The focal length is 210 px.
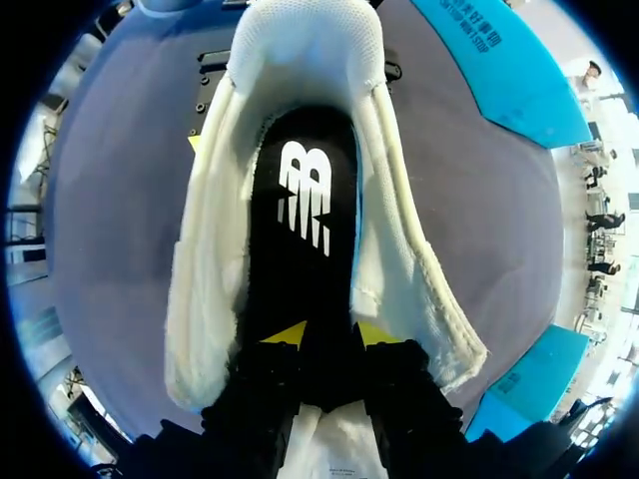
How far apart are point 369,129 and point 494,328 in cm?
28.0

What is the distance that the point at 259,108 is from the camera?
0.078 m

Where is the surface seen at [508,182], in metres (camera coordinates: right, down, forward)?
(0.224, -0.081, 0.190)

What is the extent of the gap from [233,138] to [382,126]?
0.183 ft

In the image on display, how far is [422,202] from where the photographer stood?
0.530 feet

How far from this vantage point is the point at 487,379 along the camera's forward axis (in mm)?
209

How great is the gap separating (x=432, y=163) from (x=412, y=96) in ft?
0.239

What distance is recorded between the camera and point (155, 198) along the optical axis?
116 mm

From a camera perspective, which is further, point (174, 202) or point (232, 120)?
point (174, 202)

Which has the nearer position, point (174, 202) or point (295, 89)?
point (295, 89)

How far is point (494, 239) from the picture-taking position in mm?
186

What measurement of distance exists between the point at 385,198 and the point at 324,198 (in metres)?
0.042

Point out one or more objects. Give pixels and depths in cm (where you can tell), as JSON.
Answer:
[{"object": "shoe", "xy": [400, 268]}, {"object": "black insole", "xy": [305, 200], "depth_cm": 10.5}]

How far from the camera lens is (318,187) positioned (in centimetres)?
10.4

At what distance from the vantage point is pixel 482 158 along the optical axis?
0.583 ft

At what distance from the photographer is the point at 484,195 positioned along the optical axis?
17.9 centimetres

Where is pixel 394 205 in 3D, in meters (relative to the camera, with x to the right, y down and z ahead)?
(0.021, -0.014, 0.069)

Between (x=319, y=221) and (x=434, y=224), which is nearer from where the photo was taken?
(x=319, y=221)
